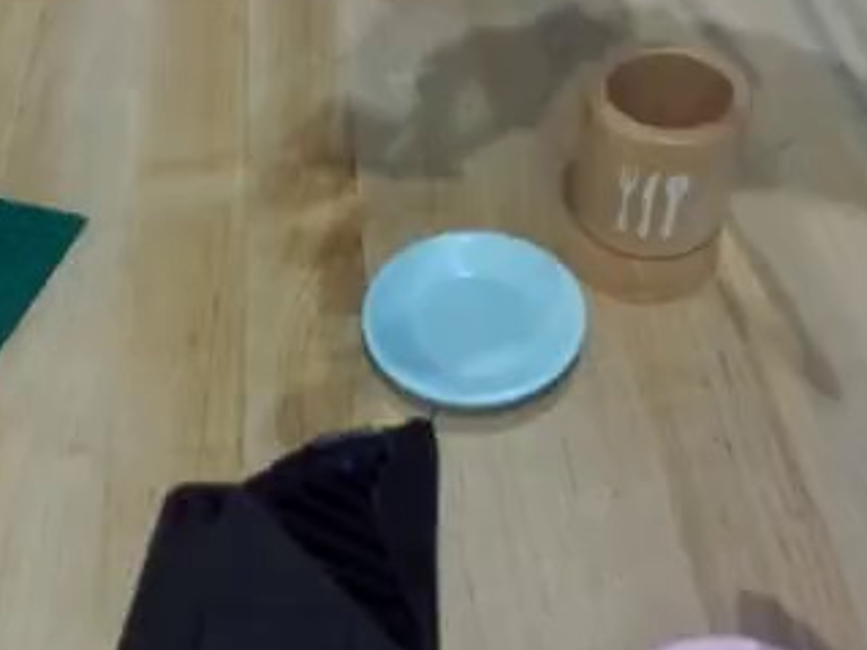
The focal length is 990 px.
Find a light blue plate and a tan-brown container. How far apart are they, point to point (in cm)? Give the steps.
Light blue plate: pixel (476, 308), depth: about 36.3 cm
Tan-brown container: pixel (669, 99), depth: about 37.3 cm
Gap in the image plane: about 10.8 cm
Depth gap = 37.3 - 36.3 = 1.0 cm
Straight-line distance = sqrt(gap in the image plane^2 + depth gap^2) = sqrt(10.8^2 + 1.0^2) = 10.8 cm
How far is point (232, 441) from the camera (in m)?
0.335
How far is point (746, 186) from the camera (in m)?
0.403
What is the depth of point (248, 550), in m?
0.127
